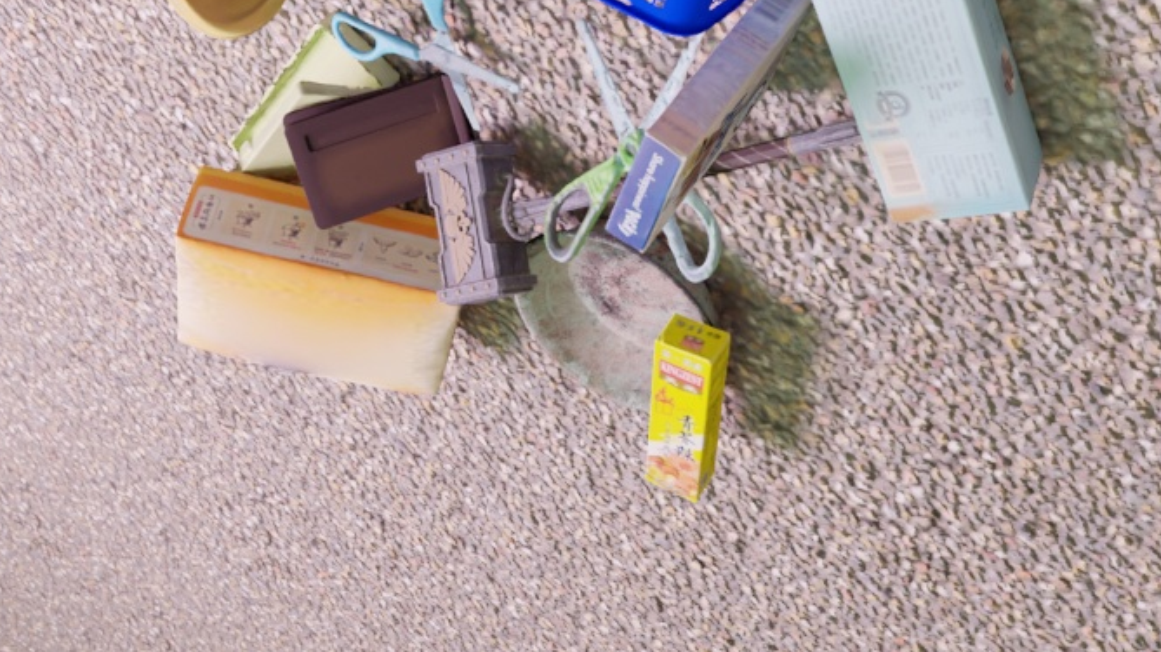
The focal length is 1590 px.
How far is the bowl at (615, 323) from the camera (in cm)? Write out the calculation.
Edge pixels: (514, 299), (716, 322)
True size across the line of sight ≈ 13.4 cm
Size in pixels = sqrt((716 - 514)^2 + (322 - 299)^2) = 203 px
Depth = focal length * true size / size in pixels = 1590 * 13.4 / 203 = 105.0 cm
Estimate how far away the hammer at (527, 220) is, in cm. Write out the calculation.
Edge pixels: (440, 232), (855, 139)
True size across the line of sight ≈ 25.3 cm
Size in pixels = sqrt((855 - 440)^2 + (232 - 139)^2) = 425 px
Depth = focal length * true size / size in pixels = 1590 * 25.3 / 425 = 94.7 cm
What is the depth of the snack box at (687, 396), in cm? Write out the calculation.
Edge pixels: (696, 320), (673, 493)
True size across the line of sight ≈ 11.3 cm
Size in pixels = sqrt((696 - 673)^2 + (493 - 320)^2) = 175 px
Depth = focal length * true size / size in pixels = 1590 * 11.3 / 175 = 102.7 cm
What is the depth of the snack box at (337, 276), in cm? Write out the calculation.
Edge pixels: (175, 247), (460, 311)
True size across the line of sight ≈ 20.5 cm
Size in pixels = sqrt((460 - 175)^2 + (311 - 247)^2) = 292 px
Depth = focal length * true size / size in pixels = 1590 * 20.5 / 292 = 111.6 cm
